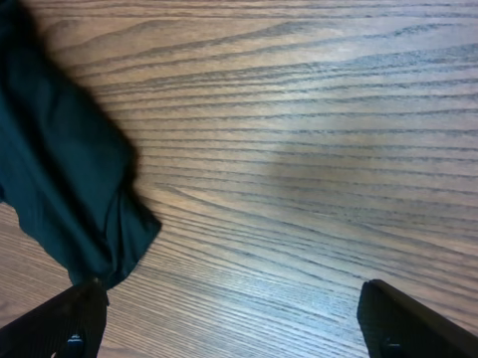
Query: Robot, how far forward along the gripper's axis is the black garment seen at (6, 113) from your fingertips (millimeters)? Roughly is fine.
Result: 166 millimetres
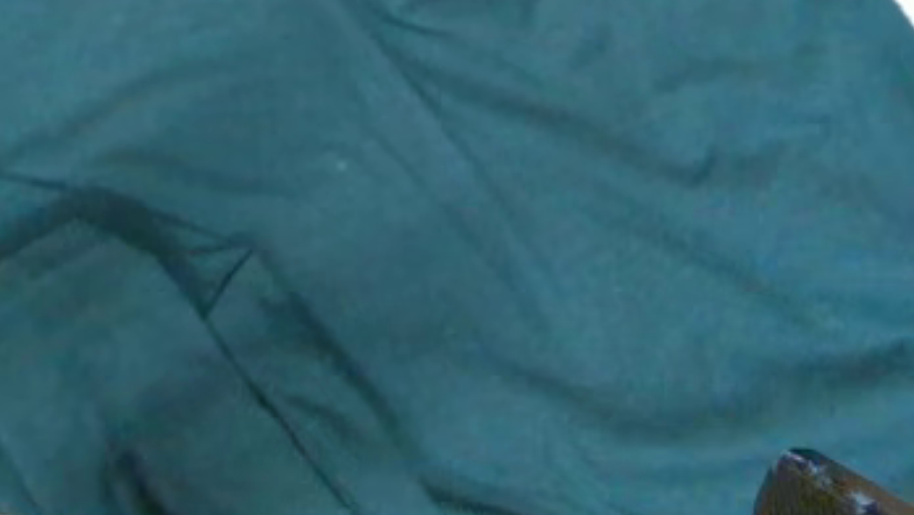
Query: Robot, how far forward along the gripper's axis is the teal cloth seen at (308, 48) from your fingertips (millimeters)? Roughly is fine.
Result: 255 millimetres
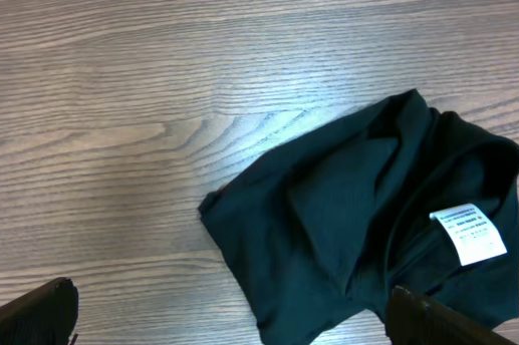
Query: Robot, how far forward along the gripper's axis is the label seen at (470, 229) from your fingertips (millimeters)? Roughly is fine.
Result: 87 millimetres
